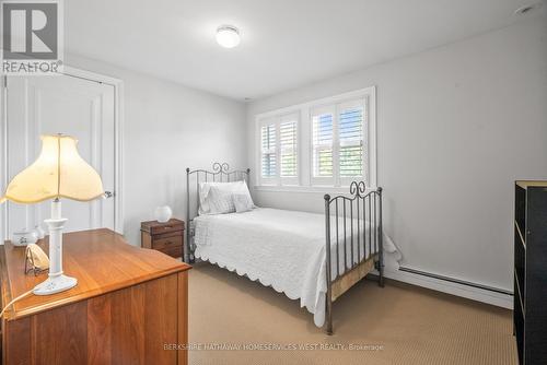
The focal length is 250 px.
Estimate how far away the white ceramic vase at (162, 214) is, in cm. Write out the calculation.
Edges: (154, 214), (172, 214)
True span ~ 21.5 cm
Span in pixels = 172 - 154 = 18 px
Depth = focal length * true span / span in pixels = 250 * 21.5 / 18 = 298.6 cm
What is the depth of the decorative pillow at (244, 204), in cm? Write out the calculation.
Edges: (233, 203), (253, 203)
True span ~ 28.6 cm
Span in pixels = 253 - 233 = 20 px
Depth = focal length * true span / span in pixels = 250 * 28.6 / 20 = 357.5 cm
